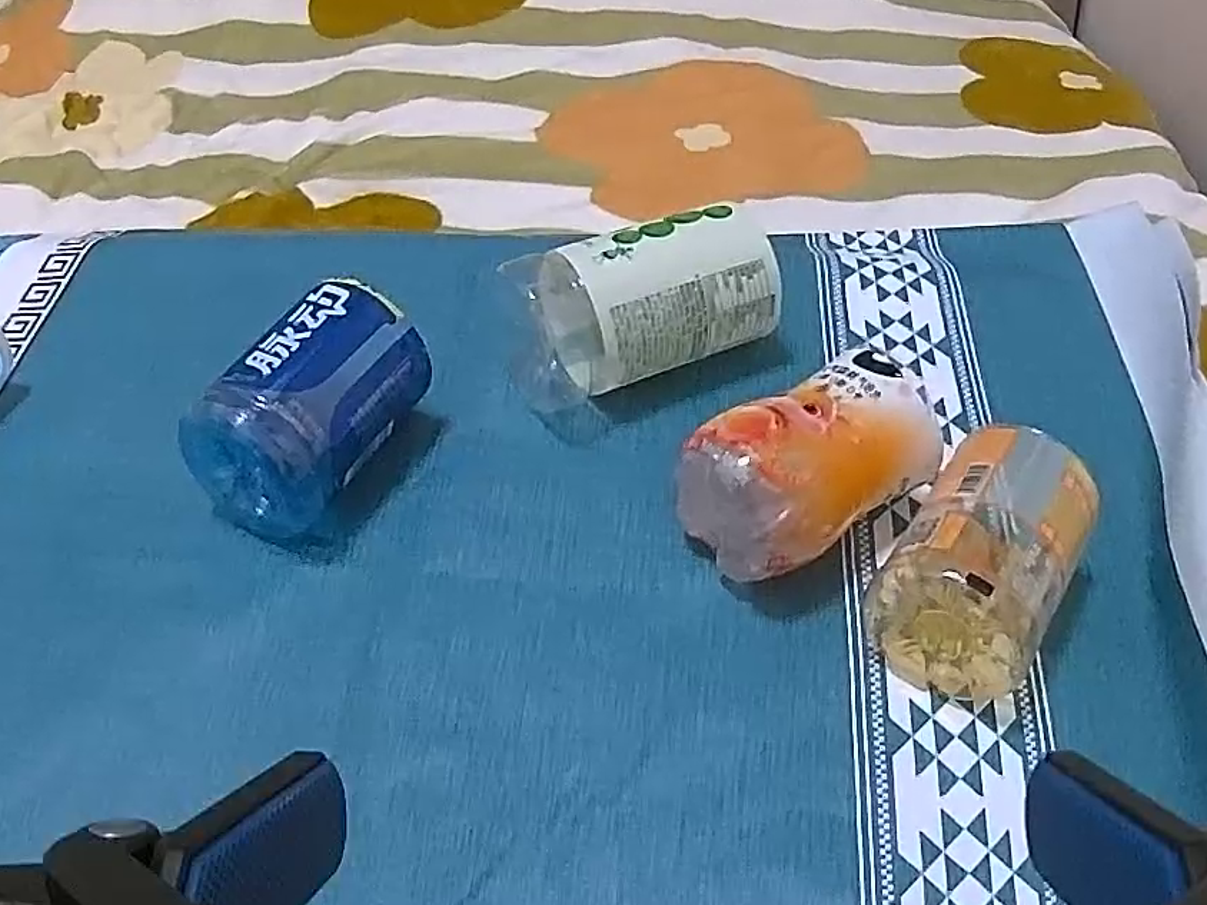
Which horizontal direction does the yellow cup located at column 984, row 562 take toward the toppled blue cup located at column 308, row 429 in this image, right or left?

left

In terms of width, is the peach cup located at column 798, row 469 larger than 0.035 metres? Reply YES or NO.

YES

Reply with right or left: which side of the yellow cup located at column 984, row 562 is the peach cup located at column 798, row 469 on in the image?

left

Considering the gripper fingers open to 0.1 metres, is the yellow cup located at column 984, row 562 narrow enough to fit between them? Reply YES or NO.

YES

